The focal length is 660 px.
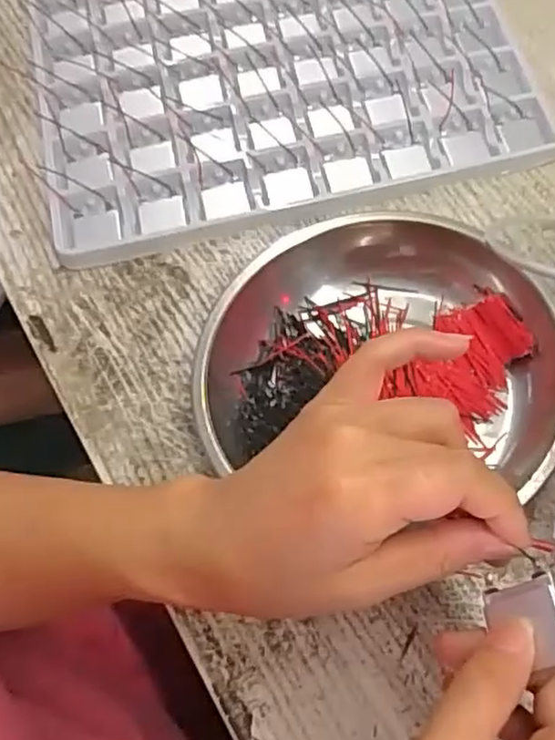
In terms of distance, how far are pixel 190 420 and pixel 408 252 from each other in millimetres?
147

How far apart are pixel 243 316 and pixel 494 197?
0.573 ft

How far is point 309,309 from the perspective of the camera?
0.384 metres

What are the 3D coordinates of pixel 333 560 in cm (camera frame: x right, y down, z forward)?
(2.0, 6.2, 20.9)

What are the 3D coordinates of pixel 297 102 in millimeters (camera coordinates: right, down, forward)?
(22, -168, 446)

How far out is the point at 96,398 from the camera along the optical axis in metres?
0.389

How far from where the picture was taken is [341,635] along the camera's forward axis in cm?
30.4

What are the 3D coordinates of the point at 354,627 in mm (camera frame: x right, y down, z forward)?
(40, 124, 304)

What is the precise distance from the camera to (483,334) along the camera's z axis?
0.347 m

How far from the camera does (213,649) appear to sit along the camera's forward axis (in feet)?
1.035

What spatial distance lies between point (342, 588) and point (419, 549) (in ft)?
0.098

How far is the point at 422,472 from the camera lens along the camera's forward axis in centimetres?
20.3

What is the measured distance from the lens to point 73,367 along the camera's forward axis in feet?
1.310

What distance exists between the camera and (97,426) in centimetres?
38.1

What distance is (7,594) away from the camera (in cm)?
30.3
